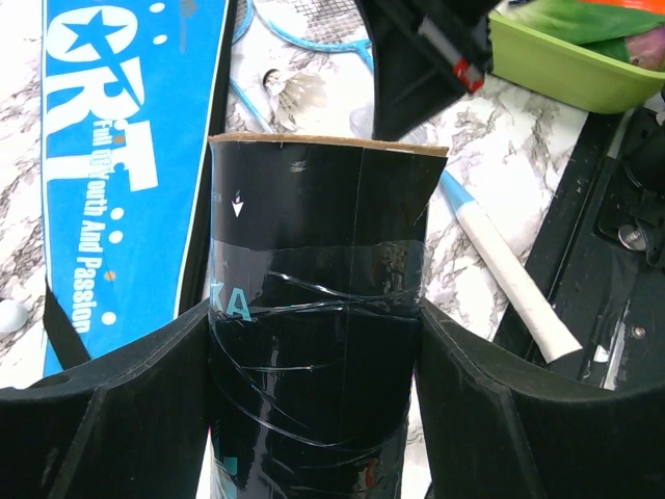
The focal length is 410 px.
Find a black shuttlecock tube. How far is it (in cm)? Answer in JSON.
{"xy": [319, 217], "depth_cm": 9.3}
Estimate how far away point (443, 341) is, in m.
0.105
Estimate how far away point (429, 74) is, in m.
0.250
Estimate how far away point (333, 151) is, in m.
0.090
